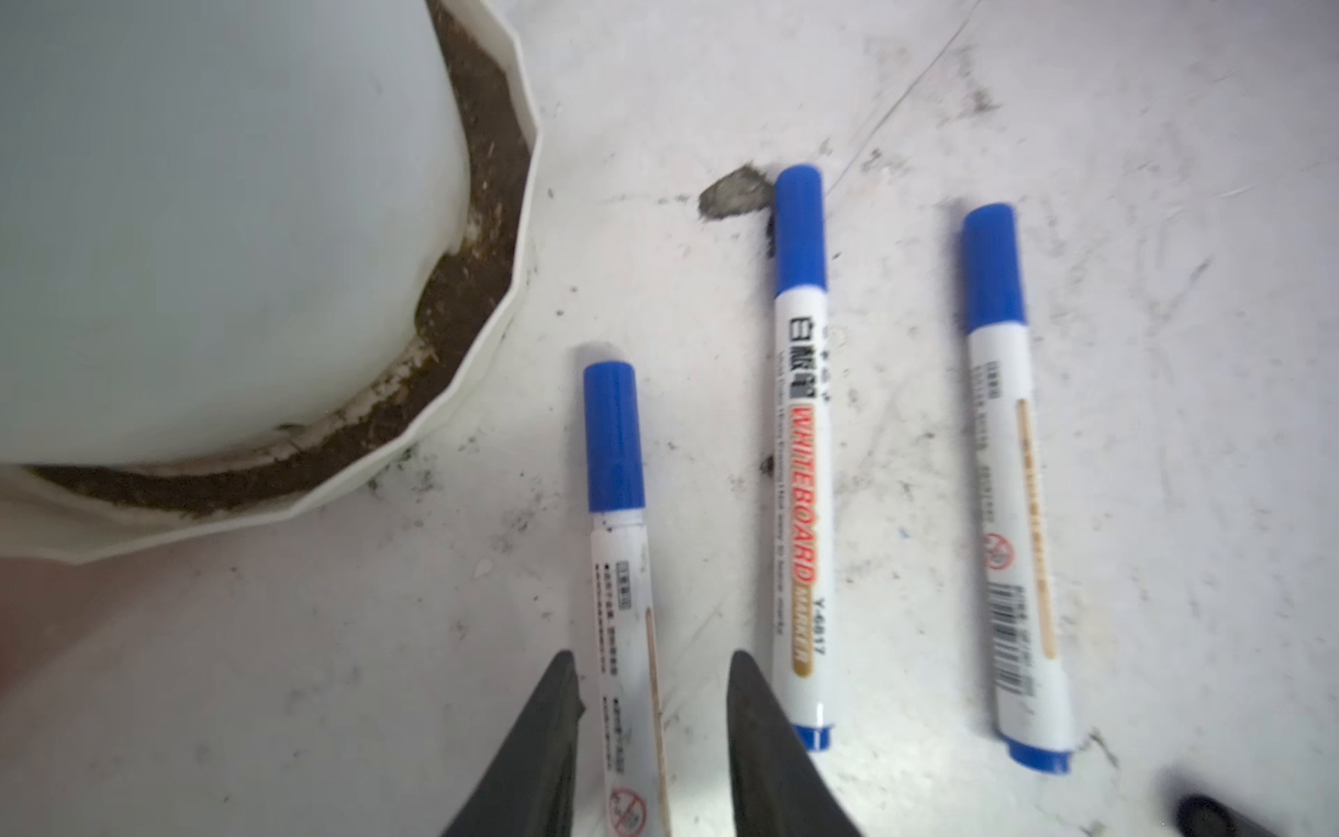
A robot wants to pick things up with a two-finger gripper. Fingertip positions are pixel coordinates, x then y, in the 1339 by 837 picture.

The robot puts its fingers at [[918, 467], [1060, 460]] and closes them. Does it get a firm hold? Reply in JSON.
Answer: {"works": true}

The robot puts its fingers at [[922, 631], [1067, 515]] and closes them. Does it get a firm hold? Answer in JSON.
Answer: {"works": true}

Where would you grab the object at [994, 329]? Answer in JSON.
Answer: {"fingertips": [[935, 457], [1047, 464]]}

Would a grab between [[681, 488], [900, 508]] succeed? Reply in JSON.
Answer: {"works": true}

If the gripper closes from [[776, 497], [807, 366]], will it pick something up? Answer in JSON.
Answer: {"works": false, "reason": "too_narrow"}

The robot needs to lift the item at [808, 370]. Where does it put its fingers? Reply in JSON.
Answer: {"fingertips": [[728, 425], [854, 434]]}

